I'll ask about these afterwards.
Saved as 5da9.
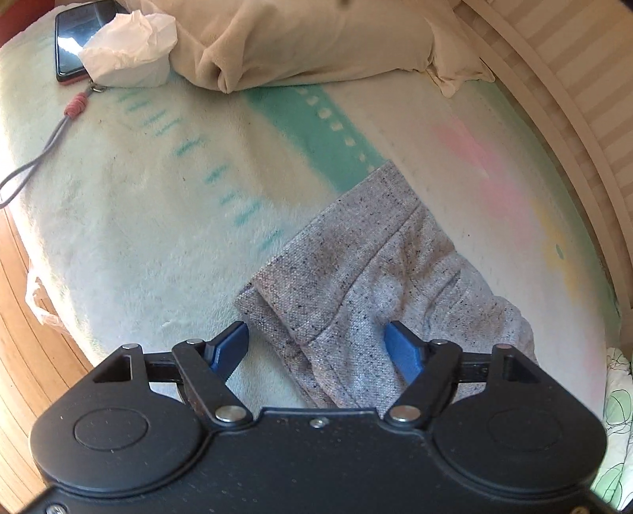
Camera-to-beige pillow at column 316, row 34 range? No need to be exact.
around 202 millimeters
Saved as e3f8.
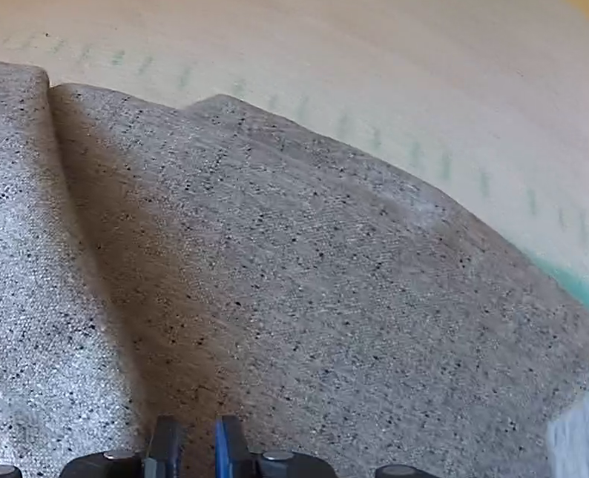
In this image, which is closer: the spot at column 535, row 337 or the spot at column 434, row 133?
the spot at column 535, row 337
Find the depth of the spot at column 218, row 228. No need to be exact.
around 215 millimeters
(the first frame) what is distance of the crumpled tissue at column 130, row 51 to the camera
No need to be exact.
around 127 millimeters
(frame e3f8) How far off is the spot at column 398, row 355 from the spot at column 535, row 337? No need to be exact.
around 64 millimeters
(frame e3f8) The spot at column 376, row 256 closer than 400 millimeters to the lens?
yes
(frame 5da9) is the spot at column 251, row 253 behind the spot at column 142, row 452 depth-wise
yes
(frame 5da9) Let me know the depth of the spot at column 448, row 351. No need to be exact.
around 91 millimeters
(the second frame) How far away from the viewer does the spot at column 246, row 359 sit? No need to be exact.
around 198 millimeters
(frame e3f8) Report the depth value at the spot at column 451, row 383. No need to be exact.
around 209 millimeters
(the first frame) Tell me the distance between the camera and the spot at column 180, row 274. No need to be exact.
around 153 millimeters
